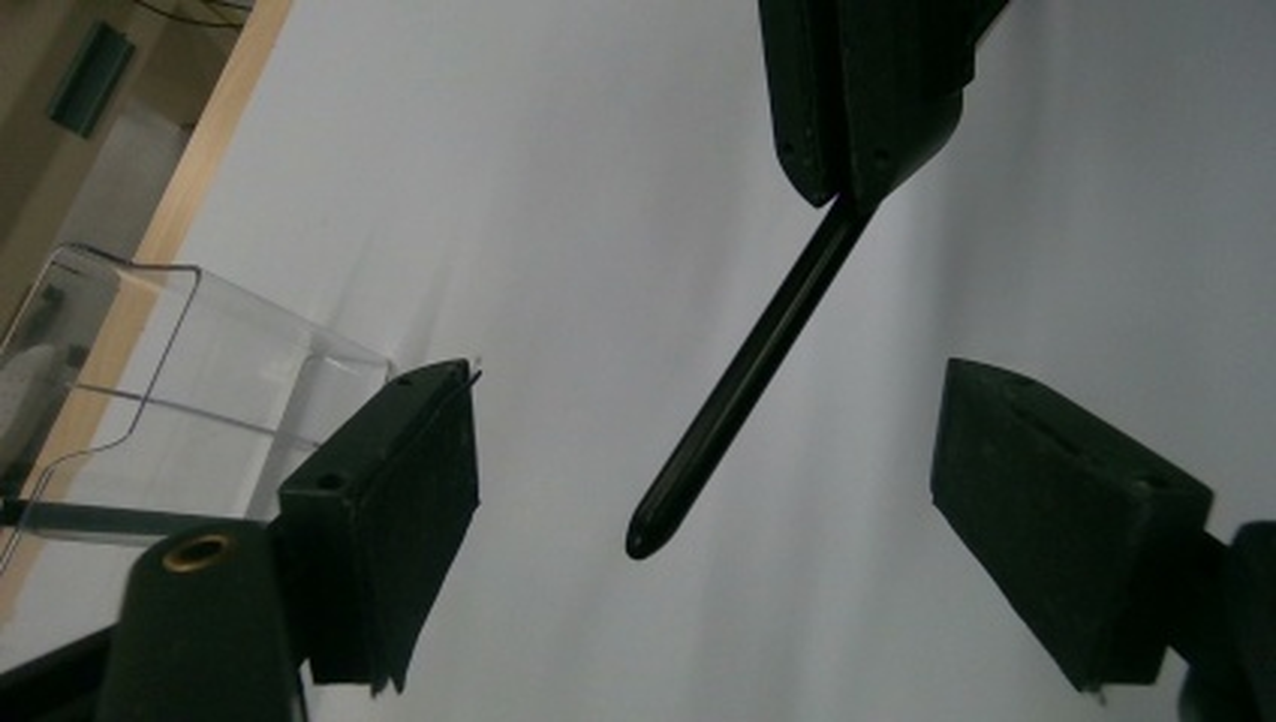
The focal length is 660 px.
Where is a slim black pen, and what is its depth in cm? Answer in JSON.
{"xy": [663, 509], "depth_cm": 10.5}
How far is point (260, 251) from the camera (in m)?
0.35
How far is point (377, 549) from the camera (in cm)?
6.9
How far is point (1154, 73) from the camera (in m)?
0.19
